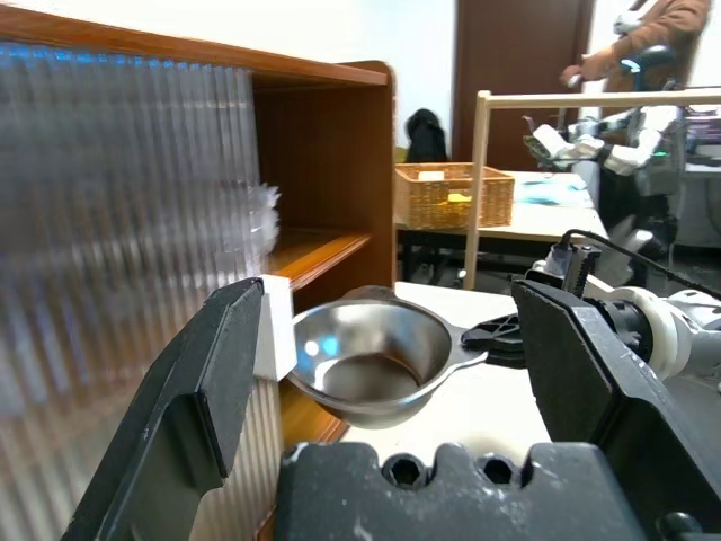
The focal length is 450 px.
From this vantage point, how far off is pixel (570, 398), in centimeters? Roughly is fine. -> 8 centimeters
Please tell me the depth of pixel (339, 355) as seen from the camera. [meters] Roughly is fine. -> 0.38 meters
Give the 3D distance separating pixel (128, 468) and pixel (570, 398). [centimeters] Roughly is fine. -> 8 centimeters
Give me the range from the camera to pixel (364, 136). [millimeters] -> 467 millimeters
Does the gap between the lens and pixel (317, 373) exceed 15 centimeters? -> yes
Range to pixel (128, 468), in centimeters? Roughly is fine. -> 6 centimeters
